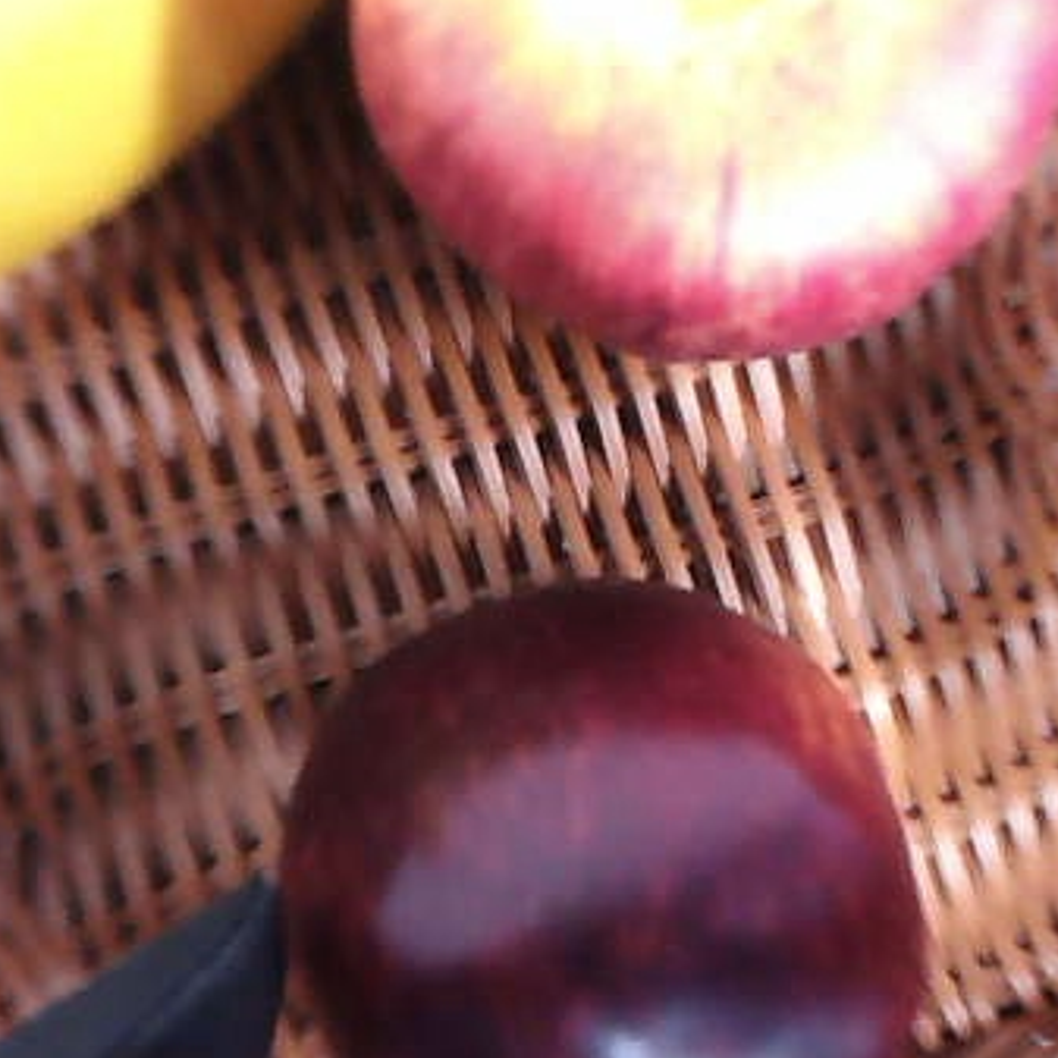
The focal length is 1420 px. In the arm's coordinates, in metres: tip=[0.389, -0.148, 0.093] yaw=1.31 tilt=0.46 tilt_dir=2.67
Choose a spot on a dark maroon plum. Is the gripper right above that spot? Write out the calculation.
Dark maroon plum: pixel (607, 965)
Going straight down, the gripper lands at: (700, 912)
Error right in the image ≈ -0.008 m
Error up in the image ≈ -0.003 m
Image right, in the arm's axes = (cos(yaw), sin(yaw)) = (cos(1.31), sin(1.31)) = (0.258, 0.966)
Image up, in the arm's axes = (-sin(yaw), cos(yaw)) = (-0.966, 0.258)
Move = error right × image right + error up × image up = -0.008 × (0.258, 0.966) + (-0.003) × (-0.966, 0.258) = (0.001, -0.009) m
Goal = tip + move = (0.389, -0.148) + (0.001, -0.009) = (0.390, -0.157) m
Length of the move = √(0.001² + (-0.009)²) = 0.009 m
Lined up (within 0.02 m)? 0.009 < 0.02, so yes
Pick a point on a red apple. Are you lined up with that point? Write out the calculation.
Red apple: pixel (711, 67)
Going straight down, the gripper lands at: (700, 912)
Error right in the image ≈ 0.001 m
Error up in the image ≈ 0.071 m
Image right, in the arm's axes = (cos(yaw), sin(yaw)) = (cos(1.31), sin(1.31)) = (0.258, 0.966)
Image up, in the arm's axes = (-sin(yaw), cos(yaw)) = (-0.966, 0.258)
Move = error right × image right + error up × image up = 0.001 × (0.258, 0.966) + 0.071 × (-0.966, 0.258) = (-0.068, 0.019) m
Goal = tip + move = (0.389, -0.148) + (-0.068, 0.019) = (0.321, -0.129) m
Length of the move = √((-0.068)² + 0.019²) = 0.071 m
Lined up (within 0.02 m)? 0.071 ≥ 0.02, so no
